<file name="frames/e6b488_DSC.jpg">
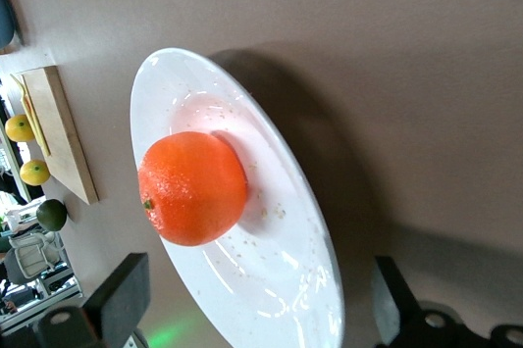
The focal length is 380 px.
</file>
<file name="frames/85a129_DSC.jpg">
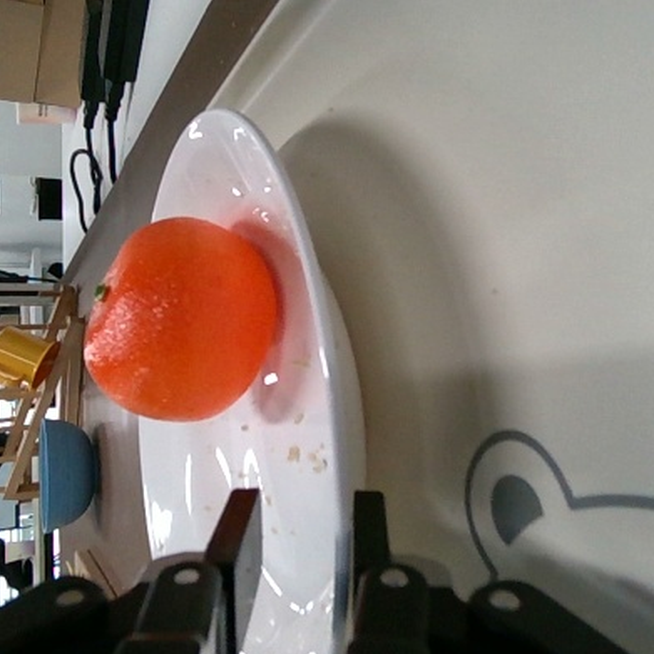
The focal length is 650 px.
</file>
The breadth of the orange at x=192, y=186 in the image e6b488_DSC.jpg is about 6.5 centimetres.
